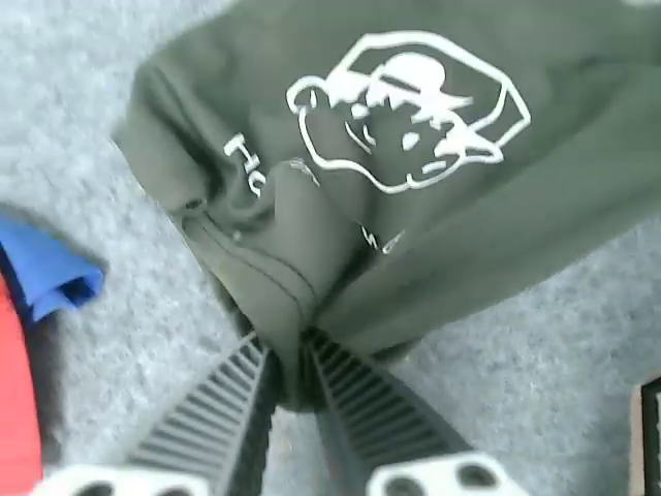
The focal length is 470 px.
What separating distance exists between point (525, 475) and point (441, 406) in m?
0.06

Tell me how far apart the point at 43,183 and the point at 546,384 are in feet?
1.02

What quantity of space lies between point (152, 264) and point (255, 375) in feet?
0.61

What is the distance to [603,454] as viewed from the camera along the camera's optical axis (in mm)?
251

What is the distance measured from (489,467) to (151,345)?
223 mm

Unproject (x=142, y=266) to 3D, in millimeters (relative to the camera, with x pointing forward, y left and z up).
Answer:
(268, 107, -9)

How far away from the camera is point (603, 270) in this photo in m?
0.26

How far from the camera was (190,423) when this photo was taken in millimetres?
89

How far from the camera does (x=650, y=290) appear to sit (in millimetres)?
258

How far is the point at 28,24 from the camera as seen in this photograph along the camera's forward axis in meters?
0.29

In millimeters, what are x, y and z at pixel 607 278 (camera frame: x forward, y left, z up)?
(260, -155, -16)

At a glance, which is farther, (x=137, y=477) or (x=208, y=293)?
(x=208, y=293)

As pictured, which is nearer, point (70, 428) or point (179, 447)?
point (179, 447)

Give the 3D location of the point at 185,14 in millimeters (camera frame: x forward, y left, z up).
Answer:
(287, 88, 144)

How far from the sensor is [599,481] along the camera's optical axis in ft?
0.82

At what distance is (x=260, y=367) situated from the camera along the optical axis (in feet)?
0.35

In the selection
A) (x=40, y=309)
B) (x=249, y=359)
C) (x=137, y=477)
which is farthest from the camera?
(x=40, y=309)

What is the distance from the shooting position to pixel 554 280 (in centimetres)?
26.2

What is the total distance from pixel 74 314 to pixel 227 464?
0.22 meters

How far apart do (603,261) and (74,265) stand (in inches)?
11.47

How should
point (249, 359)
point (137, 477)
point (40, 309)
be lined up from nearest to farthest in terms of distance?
point (137, 477)
point (249, 359)
point (40, 309)

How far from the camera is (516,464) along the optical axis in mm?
250
